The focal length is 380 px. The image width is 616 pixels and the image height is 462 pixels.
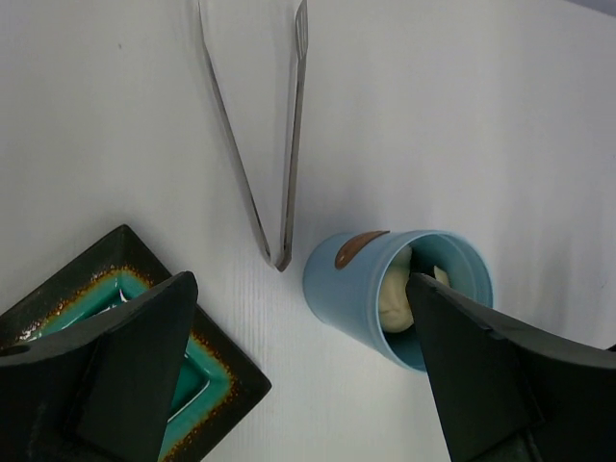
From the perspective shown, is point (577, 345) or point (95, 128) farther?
point (95, 128)

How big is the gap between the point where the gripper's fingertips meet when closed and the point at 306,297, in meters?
0.25

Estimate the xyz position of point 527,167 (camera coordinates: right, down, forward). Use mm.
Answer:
(295, -90, 502)

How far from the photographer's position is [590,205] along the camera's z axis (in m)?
0.54

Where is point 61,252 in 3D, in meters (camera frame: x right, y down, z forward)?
(-0.217, 0.016, 0.325)

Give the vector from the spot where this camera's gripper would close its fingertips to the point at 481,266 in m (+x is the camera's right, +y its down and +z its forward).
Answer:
(0.134, 0.005, 0.137)

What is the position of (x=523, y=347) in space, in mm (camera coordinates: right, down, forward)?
(43, 23, 76)

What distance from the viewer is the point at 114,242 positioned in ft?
1.03

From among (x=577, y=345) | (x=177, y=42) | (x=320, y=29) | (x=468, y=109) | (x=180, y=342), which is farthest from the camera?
(x=468, y=109)

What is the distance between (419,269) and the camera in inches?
13.68

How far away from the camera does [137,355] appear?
9.6 centimetres

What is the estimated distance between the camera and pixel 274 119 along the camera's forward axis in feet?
1.28

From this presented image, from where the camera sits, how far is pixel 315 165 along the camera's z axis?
403 mm

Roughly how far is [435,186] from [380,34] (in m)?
0.19

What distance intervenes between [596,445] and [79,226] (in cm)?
37.1

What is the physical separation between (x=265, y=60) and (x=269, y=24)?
3.9 cm

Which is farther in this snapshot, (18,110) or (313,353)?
(313,353)

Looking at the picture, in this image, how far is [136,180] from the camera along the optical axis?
1.133ft

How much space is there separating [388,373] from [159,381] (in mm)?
365

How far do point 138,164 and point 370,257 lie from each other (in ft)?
0.75

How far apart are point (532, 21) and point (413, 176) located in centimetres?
30.1

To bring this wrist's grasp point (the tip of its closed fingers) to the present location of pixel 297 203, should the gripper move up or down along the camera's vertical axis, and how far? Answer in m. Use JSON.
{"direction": "up", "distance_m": 0.052}

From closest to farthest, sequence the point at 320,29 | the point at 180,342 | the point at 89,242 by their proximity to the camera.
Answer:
the point at 180,342 → the point at 89,242 → the point at 320,29

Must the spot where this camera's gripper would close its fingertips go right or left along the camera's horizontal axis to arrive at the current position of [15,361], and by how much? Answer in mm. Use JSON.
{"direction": "left", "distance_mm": 49}

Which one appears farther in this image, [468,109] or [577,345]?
[468,109]

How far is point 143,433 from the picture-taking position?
0.330 ft

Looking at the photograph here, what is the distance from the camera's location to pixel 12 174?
314 millimetres
